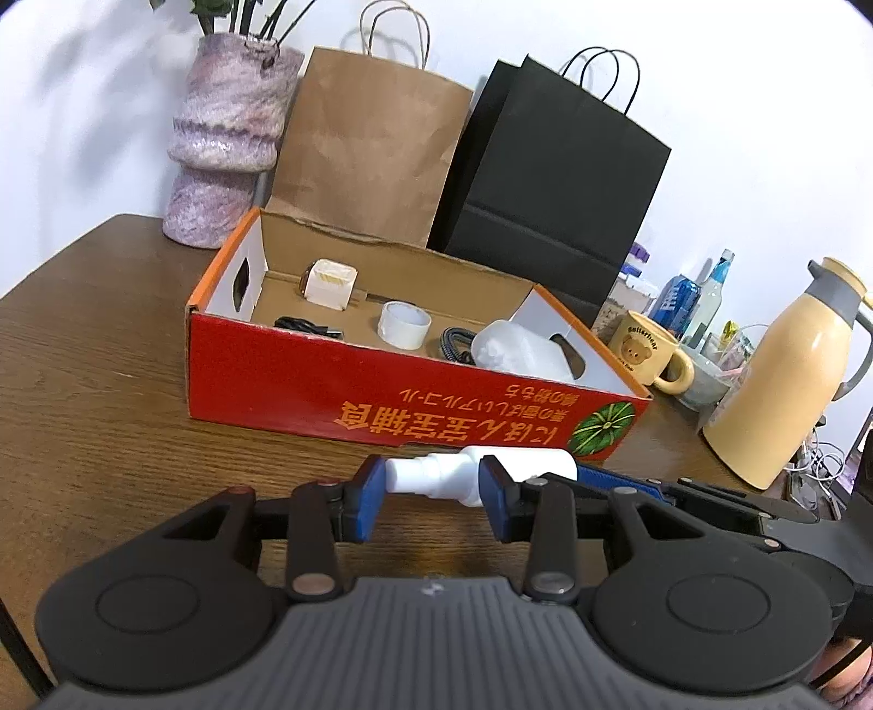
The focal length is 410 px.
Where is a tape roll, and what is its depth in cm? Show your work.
Pixel: (404, 325)
Endpoints: (379, 320), (427, 332)
Apparent size = √((427 − 379)² + (332 − 320)²) = 49 px
Actual size ≈ 4.4 cm
Distance from the camera = focal length × actual size / apparent size = 410 × 4.4 / 49 = 36.8 cm
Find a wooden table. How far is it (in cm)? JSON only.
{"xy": [109, 383], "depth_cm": 19.3}
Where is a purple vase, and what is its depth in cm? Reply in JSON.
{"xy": [224, 137], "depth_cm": 32.3}
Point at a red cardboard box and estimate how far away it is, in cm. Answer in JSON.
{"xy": [328, 388], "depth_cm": 21.0}
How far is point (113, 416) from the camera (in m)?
0.176
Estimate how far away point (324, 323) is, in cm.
35.0
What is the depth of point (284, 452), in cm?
21.4
